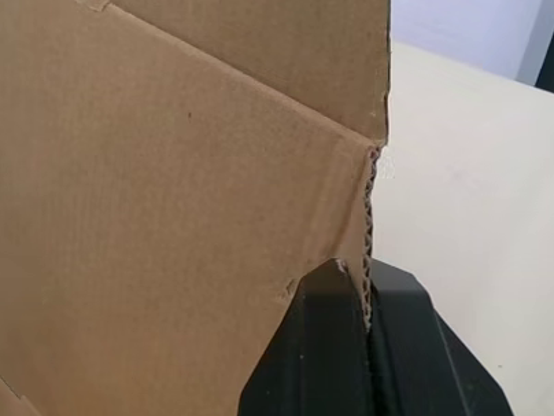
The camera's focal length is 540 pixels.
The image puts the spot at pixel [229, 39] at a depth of 9.9 centimetres.
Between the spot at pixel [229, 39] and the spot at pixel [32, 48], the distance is 7.1 centimetres.
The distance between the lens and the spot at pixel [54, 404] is 19.9 centimetres.
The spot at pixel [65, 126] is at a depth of 14.2 centimetres.
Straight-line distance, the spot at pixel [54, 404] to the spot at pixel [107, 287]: 7.9 centimetres.
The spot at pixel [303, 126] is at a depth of 9.5 centimetres.
